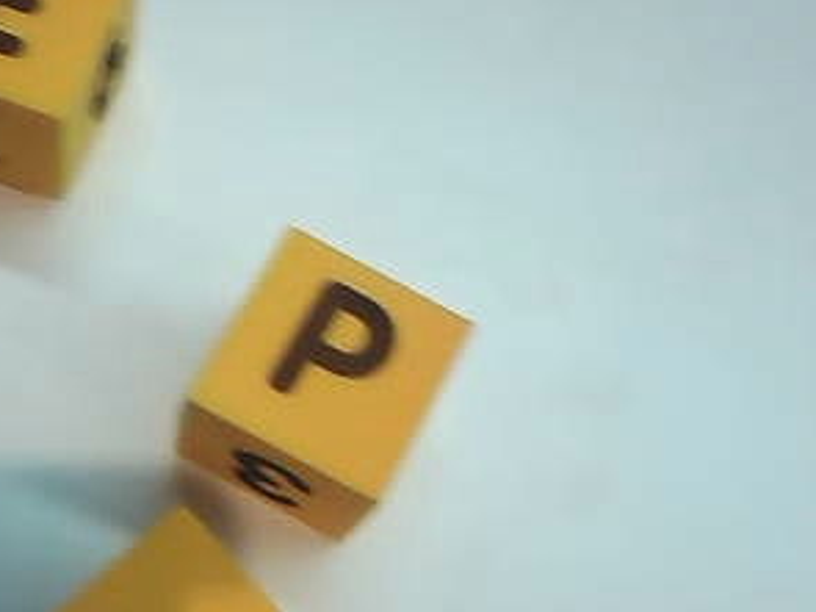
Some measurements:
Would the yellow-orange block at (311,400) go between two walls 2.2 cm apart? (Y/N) N
